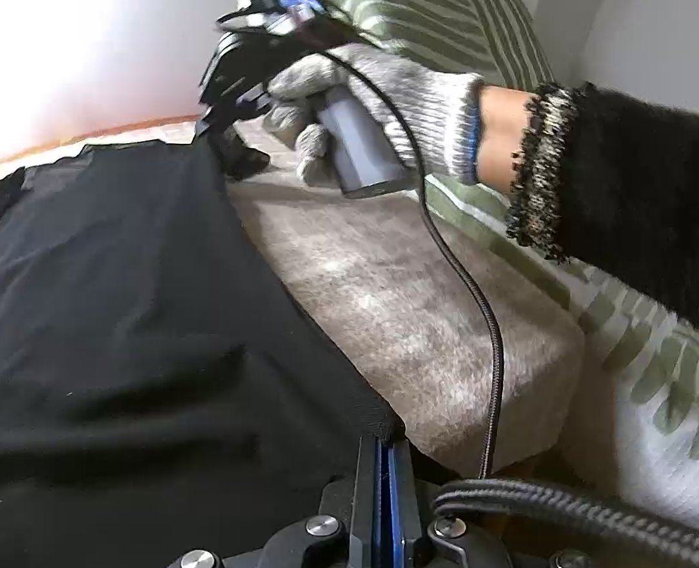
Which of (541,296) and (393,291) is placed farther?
(541,296)

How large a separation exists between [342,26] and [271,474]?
26.0cm

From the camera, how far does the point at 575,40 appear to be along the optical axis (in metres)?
0.900

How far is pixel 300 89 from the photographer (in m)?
0.239

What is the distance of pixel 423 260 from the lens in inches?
12.22

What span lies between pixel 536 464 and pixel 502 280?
19.3 centimetres

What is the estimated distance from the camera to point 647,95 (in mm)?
841

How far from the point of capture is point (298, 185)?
387mm

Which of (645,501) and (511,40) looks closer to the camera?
(645,501)

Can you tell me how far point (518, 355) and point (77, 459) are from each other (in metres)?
0.259

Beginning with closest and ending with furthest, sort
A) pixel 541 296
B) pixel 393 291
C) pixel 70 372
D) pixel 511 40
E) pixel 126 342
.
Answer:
pixel 70 372
pixel 126 342
pixel 393 291
pixel 541 296
pixel 511 40

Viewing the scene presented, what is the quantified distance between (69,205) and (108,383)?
22.8cm

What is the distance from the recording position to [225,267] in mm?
245

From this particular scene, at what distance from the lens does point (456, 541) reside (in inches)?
2.54

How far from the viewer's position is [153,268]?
0.763ft

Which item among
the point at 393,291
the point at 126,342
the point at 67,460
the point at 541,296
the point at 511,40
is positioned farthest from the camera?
the point at 511,40

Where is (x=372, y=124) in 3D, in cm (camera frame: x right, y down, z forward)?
(1.3, -10.0, 22.9)

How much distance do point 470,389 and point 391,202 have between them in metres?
0.237

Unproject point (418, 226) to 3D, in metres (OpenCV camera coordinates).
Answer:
(0.063, -0.054, 0.359)

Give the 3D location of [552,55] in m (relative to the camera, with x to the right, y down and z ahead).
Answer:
(0.579, -0.715, 0.911)

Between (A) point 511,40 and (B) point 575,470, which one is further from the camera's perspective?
(A) point 511,40

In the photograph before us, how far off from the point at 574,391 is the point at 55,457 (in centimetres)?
36.8

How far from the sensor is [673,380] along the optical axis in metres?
0.263
